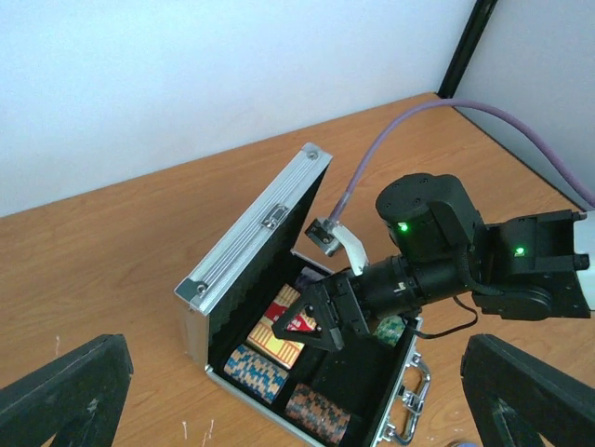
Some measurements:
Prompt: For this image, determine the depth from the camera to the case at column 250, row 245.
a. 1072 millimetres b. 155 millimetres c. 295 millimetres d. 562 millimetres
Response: c

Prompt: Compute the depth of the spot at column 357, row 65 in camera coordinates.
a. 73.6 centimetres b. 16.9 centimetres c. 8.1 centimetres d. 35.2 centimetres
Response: a

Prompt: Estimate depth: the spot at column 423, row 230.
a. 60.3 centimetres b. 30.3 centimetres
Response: b

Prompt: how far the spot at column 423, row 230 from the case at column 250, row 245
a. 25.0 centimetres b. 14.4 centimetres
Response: b

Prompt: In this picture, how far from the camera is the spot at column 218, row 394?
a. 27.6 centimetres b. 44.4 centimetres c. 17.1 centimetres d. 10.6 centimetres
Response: b

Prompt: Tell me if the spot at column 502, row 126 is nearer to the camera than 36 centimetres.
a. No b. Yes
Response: a

